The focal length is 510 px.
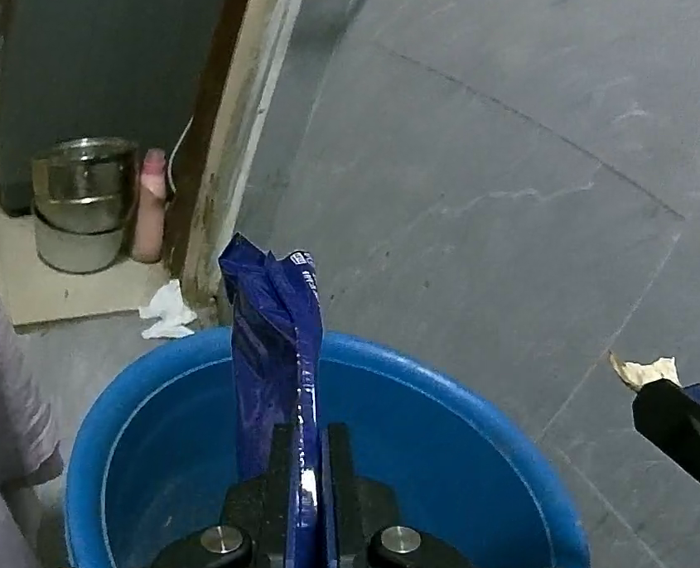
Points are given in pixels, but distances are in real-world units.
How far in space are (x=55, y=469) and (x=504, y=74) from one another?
2.058 ft

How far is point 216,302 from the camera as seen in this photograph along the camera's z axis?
3.179ft

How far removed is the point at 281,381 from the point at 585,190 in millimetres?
485

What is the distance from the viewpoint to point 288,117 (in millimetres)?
832

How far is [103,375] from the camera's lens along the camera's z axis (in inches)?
29.38

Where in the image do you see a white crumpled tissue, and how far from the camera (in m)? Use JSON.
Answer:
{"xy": [166, 312], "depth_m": 0.909}

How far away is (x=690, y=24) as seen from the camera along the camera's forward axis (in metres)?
0.382

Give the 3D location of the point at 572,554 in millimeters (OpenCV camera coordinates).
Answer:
(124, 144, 229)

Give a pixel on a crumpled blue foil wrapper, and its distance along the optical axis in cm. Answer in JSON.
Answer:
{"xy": [277, 355], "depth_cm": 13.6}

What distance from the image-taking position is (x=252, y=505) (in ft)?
0.277

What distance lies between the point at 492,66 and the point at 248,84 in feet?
1.287

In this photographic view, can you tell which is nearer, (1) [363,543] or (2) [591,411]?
(1) [363,543]

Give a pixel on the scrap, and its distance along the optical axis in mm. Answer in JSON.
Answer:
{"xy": [645, 370], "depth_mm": 152}

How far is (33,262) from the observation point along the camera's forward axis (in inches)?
34.98

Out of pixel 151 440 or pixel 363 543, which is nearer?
pixel 363 543

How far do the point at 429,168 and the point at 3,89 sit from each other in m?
0.837

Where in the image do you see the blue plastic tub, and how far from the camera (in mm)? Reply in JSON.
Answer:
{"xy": [467, 421], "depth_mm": 323}

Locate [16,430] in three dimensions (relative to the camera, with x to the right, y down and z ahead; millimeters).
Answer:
(-217, 95, 270)

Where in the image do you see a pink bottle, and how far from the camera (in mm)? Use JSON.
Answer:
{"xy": [150, 206], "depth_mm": 952}

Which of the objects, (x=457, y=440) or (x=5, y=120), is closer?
(x=457, y=440)

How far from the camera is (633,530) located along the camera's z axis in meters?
0.465

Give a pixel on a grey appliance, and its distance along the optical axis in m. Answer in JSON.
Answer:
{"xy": [119, 16], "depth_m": 0.867}

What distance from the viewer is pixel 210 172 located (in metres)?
0.851
